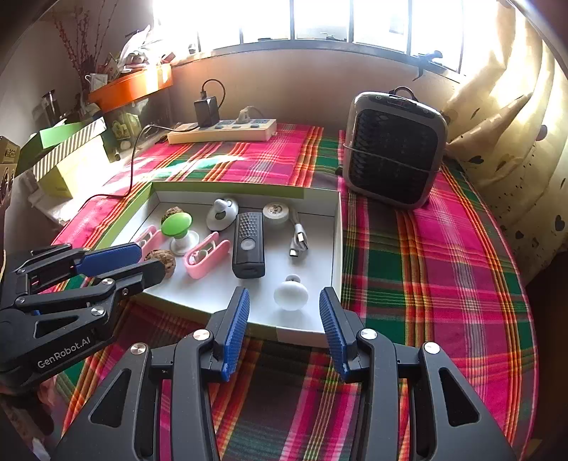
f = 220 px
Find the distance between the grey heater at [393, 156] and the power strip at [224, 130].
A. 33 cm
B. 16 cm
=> A. 33 cm
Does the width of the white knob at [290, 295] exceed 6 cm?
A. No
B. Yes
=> A. No
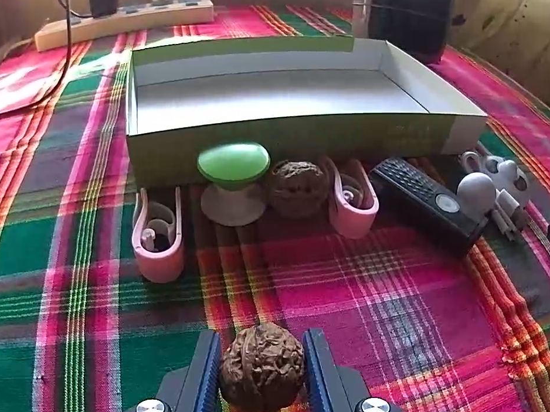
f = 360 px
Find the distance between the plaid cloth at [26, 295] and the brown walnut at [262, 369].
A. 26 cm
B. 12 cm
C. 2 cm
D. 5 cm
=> B. 12 cm
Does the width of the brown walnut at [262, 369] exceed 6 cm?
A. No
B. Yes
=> A. No
